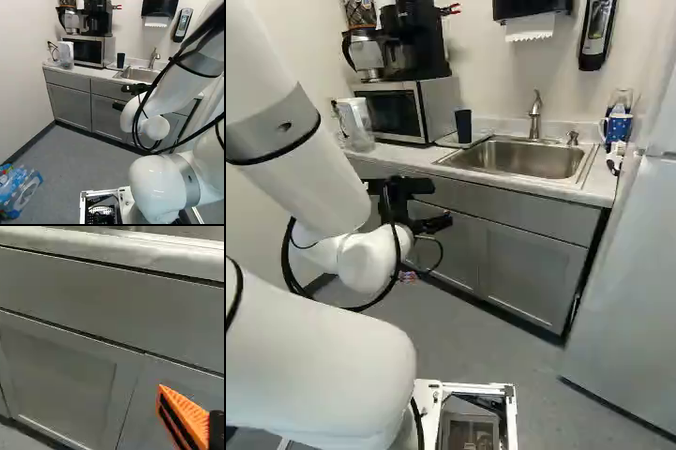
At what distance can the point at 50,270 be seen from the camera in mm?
433

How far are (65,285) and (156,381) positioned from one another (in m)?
0.281

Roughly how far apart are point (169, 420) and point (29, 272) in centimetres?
39.7

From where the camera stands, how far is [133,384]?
0.553 meters

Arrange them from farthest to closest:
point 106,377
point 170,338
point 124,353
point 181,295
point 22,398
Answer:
point 22,398 > point 106,377 > point 124,353 > point 170,338 > point 181,295

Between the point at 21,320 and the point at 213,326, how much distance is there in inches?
15.84

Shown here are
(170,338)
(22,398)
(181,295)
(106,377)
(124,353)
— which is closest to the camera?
(181,295)

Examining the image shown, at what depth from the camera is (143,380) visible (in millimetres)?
538

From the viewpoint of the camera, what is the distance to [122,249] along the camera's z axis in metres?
0.379

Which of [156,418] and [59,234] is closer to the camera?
[59,234]

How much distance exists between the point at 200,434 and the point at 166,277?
0.948 ft

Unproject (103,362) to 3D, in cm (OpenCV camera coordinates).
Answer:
(-2.1, 5.8, 54.0)

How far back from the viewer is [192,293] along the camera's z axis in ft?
1.271

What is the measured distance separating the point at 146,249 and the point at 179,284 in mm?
73

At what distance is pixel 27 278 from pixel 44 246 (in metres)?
0.085

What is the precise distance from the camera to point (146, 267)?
381 mm

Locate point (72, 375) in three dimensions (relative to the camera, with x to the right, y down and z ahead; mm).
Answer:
(-105, 100, 607)

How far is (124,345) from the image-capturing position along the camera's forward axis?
501 mm

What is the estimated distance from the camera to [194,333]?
0.430m

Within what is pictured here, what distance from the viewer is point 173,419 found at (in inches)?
6.48

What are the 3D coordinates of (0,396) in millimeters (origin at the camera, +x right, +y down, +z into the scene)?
(-434, 231, 835)

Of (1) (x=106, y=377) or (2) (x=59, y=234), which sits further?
(1) (x=106, y=377)
